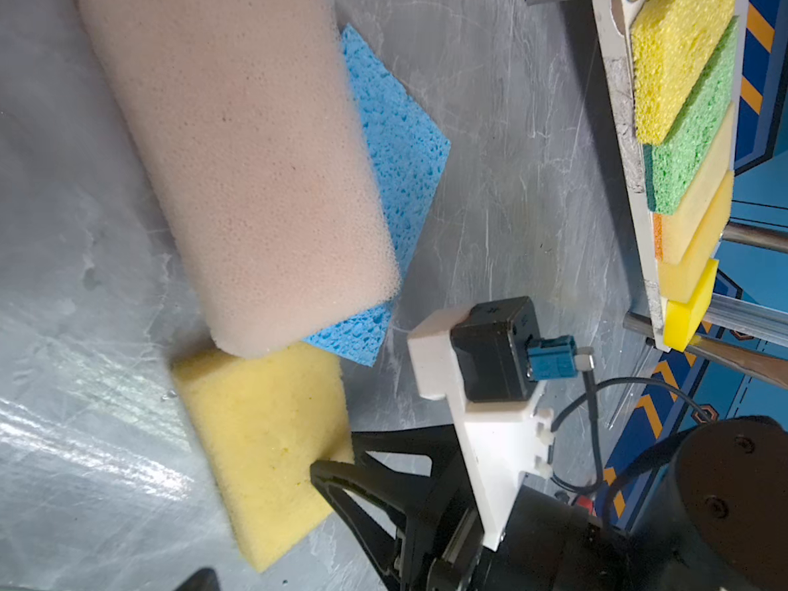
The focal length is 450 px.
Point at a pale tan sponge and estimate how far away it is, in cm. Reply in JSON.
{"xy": [212, 32], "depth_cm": 13.2}
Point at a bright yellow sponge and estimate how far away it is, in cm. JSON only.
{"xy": [685, 314], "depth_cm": 50.5}
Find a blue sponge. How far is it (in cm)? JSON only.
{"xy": [406, 142], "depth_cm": 21.8}
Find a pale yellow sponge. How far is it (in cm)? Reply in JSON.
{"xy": [685, 16], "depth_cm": 25.3}
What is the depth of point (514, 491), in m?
0.19
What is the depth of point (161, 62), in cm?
12.5
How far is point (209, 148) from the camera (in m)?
0.13
